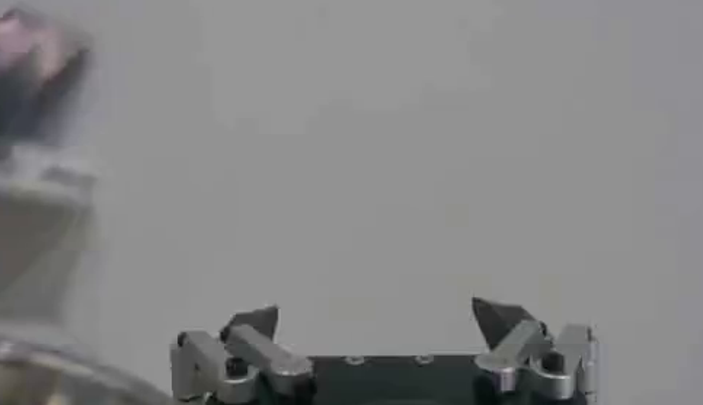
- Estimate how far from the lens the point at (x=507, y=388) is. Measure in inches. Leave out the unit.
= 4.9
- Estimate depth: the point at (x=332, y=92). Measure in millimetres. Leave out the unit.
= 651
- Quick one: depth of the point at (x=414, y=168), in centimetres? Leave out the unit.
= 56.1
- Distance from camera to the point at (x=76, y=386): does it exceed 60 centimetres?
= No.
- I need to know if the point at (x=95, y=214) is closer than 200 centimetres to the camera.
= Yes.
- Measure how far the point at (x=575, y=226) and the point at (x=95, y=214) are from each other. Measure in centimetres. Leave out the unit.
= 76.0
